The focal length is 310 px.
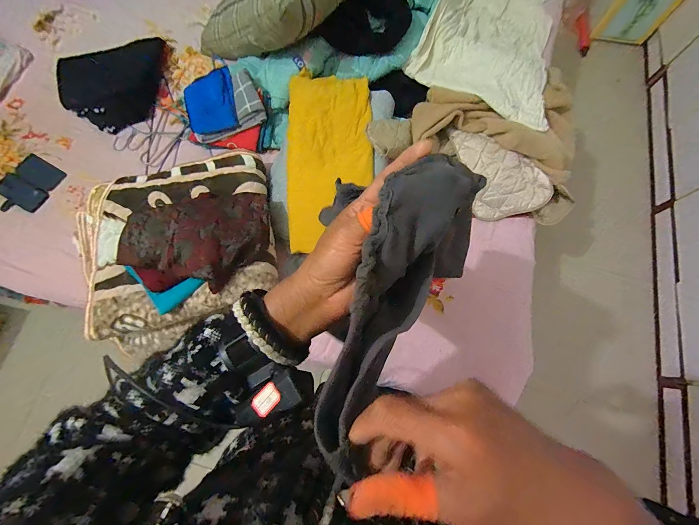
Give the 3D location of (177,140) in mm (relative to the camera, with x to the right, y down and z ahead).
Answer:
(-597, -424, 1067)

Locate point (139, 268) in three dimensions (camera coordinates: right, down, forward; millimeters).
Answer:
(-532, 16, 780)

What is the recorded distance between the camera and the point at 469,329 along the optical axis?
915 mm

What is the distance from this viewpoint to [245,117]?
3.299 ft

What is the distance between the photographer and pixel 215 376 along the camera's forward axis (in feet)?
0.864

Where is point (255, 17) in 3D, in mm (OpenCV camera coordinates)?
(-261, -678, 852)

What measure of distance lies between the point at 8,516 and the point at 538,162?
1.229m

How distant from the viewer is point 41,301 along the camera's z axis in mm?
1177

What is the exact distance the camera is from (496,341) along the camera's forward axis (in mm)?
906

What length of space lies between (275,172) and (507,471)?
0.954 metres

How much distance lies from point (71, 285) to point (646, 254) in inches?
103.99

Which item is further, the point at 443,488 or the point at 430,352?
the point at 430,352

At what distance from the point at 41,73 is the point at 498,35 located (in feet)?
5.463

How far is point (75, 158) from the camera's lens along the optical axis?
101.2 cm

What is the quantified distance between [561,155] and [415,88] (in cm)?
52.3

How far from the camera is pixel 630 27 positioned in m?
1.796

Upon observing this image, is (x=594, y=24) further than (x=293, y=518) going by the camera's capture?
Yes

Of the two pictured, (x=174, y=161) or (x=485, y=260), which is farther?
(x=174, y=161)

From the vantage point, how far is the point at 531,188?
3.280ft

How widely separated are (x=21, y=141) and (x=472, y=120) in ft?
4.840

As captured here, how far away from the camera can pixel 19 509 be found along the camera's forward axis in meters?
0.180

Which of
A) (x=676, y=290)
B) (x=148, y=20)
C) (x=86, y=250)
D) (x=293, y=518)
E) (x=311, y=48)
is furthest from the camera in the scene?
(x=676, y=290)

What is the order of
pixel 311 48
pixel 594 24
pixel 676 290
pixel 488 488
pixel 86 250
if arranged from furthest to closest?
pixel 594 24 > pixel 676 290 > pixel 311 48 > pixel 86 250 > pixel 488 488
